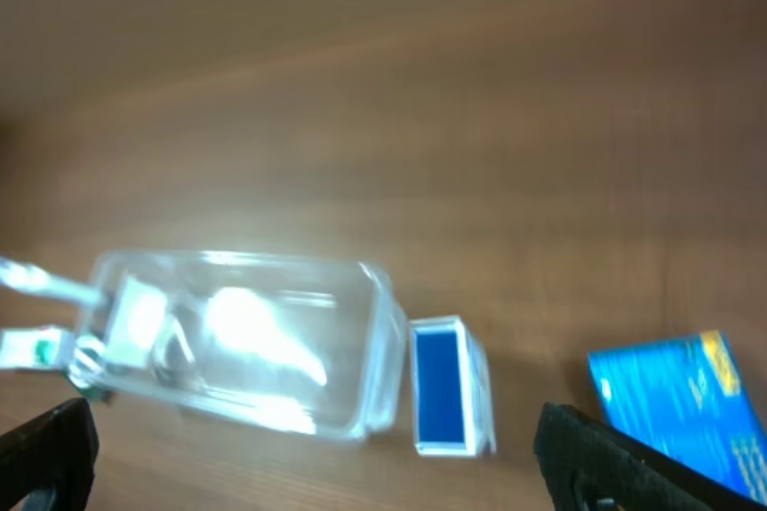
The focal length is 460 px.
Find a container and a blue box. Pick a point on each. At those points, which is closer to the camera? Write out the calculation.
Container: pixel (254, 338), depth ≈ 48.9 cm
Blue box: pixel (668, 383), depth ≈ 30.5 cm
Compare the depths: 30.5 < 48.9
Answer: blue box
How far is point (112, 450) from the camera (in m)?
0.514
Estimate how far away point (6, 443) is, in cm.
7.0
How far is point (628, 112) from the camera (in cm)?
41.0
